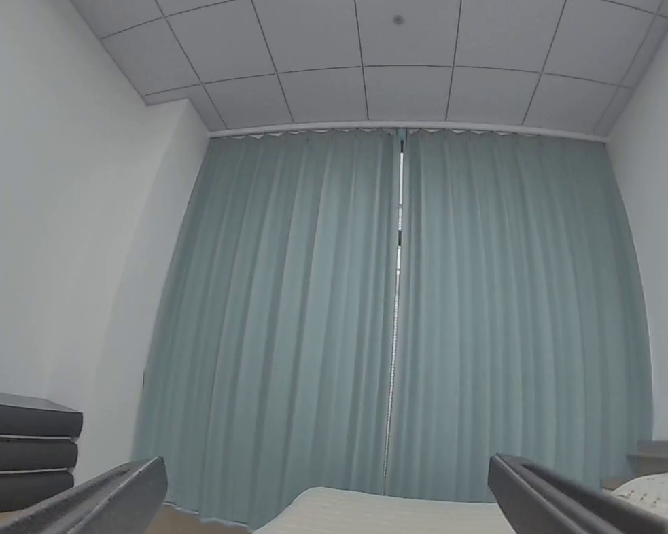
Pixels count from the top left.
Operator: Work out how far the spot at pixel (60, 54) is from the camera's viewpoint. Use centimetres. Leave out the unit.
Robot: 170.7
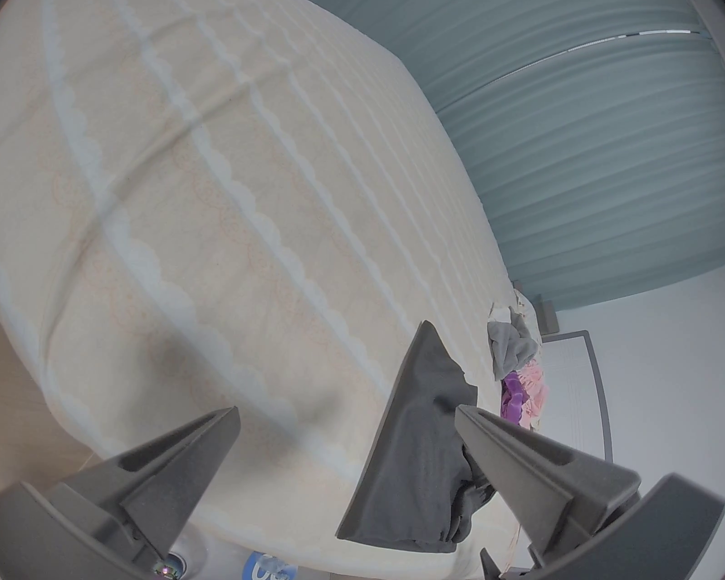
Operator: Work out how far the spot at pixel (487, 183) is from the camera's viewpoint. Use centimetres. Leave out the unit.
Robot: 136.0
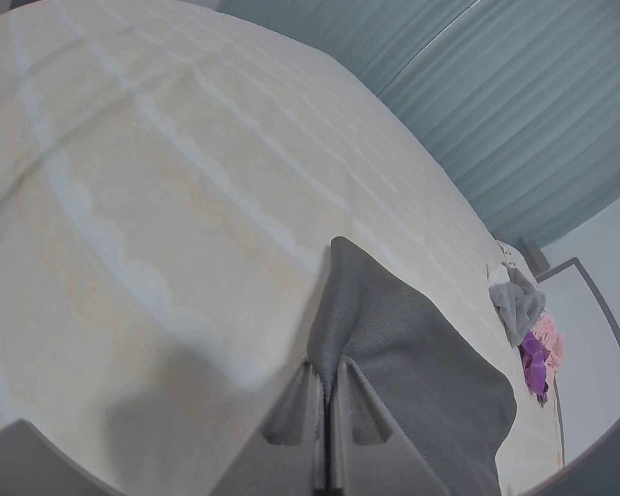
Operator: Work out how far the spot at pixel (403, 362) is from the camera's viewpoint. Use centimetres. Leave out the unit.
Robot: 12.9
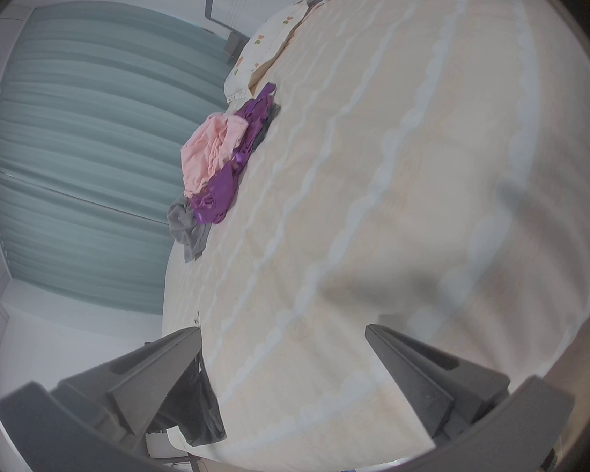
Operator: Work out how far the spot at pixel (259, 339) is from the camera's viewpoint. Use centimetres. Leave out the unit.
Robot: 17.2
